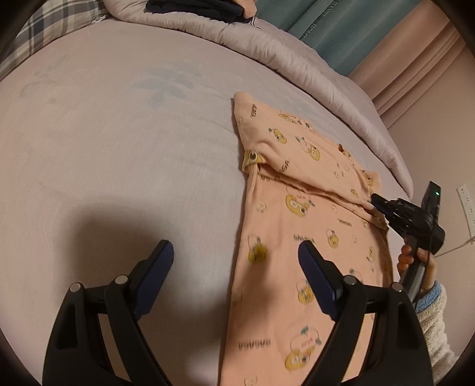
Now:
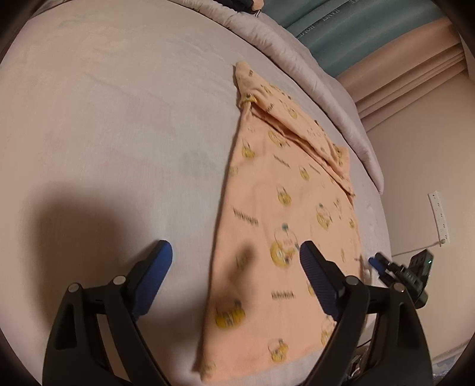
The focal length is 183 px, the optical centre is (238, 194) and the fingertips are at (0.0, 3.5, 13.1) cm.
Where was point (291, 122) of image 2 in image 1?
[314, 176]
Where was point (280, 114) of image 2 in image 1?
[299, 170]
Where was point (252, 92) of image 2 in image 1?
[258, 149]
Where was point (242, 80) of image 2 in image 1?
[243, 126]
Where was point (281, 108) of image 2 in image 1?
[299, 156]
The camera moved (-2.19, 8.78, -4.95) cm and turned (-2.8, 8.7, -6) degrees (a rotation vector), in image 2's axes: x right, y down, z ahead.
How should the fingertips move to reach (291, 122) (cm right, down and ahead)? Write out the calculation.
Same point in image 1: (314, 176)
Lens distortion: too large to triangulate
Estimated depth ≈ 26.4 cm
Right of the camera ≈ 8.4 cm
Down from the camera ≈ -11.3 cm
From the fingertips = (right, down, depth) - fingertips = (8.4, -11.3, 26.4) - (0.0, 3.5, 13.1) = (8.4, -14.8, 13.3) cm
If I closed now, would that point be between the fingertips? no
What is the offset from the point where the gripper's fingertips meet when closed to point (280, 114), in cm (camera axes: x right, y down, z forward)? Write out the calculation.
Same point in image 1: (299, 170)
Lens distortion: too large to triangulate
Estimated depth ≈ 24.5 cm
Right of the camera ≈ 6.2 cm
Down from the camera ≈ -11.8 cm
From the fingertips = (right, down, depth) - fingertips = (6.2, -11.8, 24.5) - (0.0, 3.5, 13.1) = (6.2, -15.3, 11.4) cm
If I closed now, would that point be between the fingertips? no
